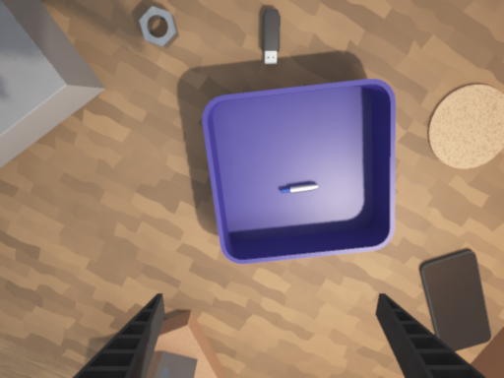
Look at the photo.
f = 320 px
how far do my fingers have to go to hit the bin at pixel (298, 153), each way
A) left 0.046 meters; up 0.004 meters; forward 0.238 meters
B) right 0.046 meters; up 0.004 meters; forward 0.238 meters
B
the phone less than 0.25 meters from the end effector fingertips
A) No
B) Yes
A
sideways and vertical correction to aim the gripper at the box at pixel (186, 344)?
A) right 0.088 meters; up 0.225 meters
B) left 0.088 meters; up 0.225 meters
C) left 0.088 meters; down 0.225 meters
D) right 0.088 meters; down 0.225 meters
C
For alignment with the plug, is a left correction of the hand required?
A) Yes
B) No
B
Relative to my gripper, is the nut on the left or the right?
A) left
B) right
A
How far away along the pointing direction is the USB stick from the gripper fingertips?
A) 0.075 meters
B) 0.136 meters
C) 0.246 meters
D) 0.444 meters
C
